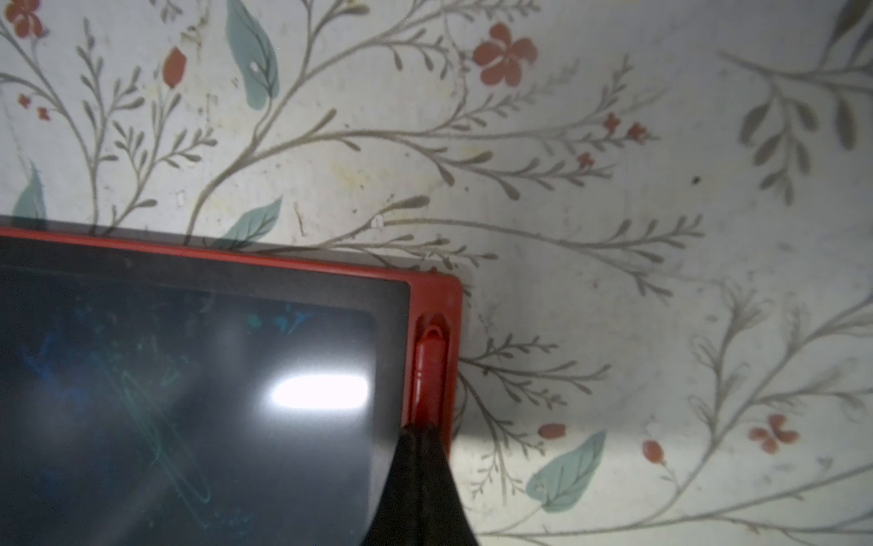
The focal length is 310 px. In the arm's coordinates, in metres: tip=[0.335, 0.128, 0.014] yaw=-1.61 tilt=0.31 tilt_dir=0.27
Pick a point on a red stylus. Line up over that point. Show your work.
Red stylus: at (428, 369)
Spot straight below the gripper: (427, 426)
Offset right in the picture ≈ 0.001 m
Offset up in the picture ≈ 0.022 m
Picture right, in the arm's axes = (cos(yaw), sin(yaw)) = (cos(-1.61), sin(-1.61)) = (-0.039, -0.999)
Picture up, in the arm's axes = (-sin(yaw), cos(yaw)) = (0.999, -0.039)
Move = offset right × picture right + offset up × picture up = 0.001 × (-0.039, -0.999) + 0.022 × (0.999, -0.039) = (0.022, -0.002) m
Goal = tip + move = (0.335, 0.128) + (0.022, -0.002) = (0.357, 0.126) m
Length of the move = √(0.022² + (-0.002)²) = 0.022 m
Lined up before the move (within 0.02 m)? 0.022 ≥ 0.02, so no
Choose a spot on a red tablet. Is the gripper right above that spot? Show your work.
Red tablet: at (437, 292)
Spot straight below the gripper: (427, 426)
Offset right in the picture ≈ 0.003 m
Offset up in the picture ≈ 0.044 m
Picture right, in the arm's axes = (cos(yaw), sin(yaw)) = (cos(-1.61), sin(-1.61)) = (-0.039, -0.999)
Picture up, in the arm's axes = (-sin(yaw), cos(yaw)) = (0.999, -0.039)
Move = offset right × picture right + offset up × picture up = 0.003 × (-0.039, -0.999) + 0.044 × (0.999, -0.039) = (0.044, -0.005) m
Goal = tip + move = (0.335, 0.128) + (0.044, -0.005) = (0.379, 0.123) m
Length of the move = √(0.044² + (-0.005)²) = 0.044 m
Lined up (within 0.02 m)? 0.044 ≥ 0.02, so no
